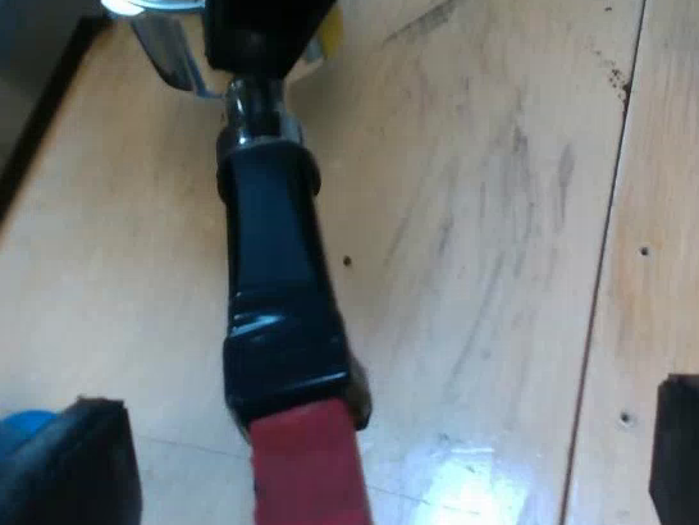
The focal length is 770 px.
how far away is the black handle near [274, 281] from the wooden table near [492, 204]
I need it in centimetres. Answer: 19.0 centimetres
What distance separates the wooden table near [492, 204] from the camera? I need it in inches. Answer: 12.9 inches
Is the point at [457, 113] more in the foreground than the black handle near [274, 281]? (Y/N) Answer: N
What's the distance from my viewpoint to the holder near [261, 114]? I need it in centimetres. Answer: 18.6 centimetres
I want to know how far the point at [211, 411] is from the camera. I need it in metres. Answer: 0.296 metres
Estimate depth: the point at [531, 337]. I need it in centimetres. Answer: 29.9 centimetres
